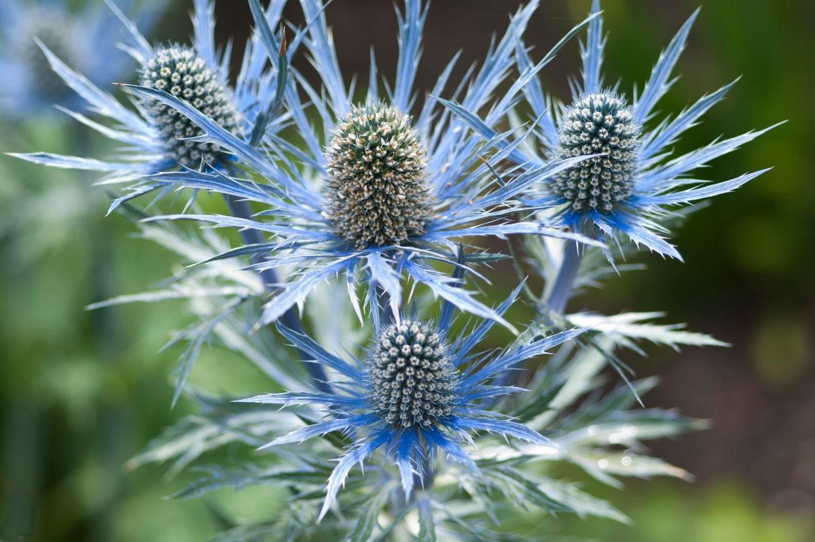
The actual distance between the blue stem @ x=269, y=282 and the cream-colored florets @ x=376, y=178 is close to 4.5 centimeters.
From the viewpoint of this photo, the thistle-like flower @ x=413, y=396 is 23.8 centimeters away.
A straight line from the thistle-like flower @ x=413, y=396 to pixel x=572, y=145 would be 6.5 centimeters long.
